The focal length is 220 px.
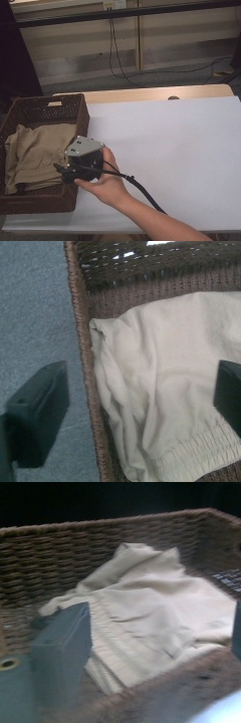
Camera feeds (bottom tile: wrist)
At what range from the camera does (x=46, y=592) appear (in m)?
0.353

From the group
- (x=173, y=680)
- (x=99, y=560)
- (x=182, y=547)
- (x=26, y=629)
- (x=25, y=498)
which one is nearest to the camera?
(x=173, y=680)

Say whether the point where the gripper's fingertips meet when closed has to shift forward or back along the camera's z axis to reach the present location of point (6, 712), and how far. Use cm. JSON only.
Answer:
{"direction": "back", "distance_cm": 6.1}

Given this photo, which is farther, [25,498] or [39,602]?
[25,498]

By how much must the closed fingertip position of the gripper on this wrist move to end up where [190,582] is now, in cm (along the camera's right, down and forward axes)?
(9.8, -4.0, 24.9)

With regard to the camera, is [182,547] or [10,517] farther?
[10,517]

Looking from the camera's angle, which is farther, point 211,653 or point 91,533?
point 91,533

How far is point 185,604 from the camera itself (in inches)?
12.80

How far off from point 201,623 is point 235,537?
167 millimetres

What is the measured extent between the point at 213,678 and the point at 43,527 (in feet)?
0.877

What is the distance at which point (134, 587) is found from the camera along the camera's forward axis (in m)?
0.332

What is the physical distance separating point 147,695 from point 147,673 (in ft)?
0.348

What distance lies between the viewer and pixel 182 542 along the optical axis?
0.407 meters

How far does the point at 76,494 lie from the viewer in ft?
2.917

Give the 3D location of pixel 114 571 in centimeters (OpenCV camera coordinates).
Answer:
(-0.9, -4.9, 34.3)

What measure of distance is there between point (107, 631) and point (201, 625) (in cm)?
12.8

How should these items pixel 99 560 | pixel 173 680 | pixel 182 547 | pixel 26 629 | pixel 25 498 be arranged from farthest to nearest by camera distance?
pixel 25 498, pixel 182 547, pixel 99 560, pixel 26 629, pixel 173 680

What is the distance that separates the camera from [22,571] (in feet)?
1.045

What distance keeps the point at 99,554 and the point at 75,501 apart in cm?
66.4

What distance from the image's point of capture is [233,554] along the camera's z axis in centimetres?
36.1

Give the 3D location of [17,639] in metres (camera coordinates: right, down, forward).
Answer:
(-0.132, 0.047, 0.295)

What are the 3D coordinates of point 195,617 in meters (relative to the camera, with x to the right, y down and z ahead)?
(0.108, 0.021, 0.305)

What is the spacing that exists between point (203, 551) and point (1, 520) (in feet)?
2.611

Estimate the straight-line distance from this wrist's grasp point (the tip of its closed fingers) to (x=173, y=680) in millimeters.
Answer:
50

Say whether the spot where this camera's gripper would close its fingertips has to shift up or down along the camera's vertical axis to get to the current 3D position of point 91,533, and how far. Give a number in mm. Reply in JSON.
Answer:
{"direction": "up", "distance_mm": 107}

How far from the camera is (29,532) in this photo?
292 millimetres

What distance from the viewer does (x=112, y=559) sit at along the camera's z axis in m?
0.344
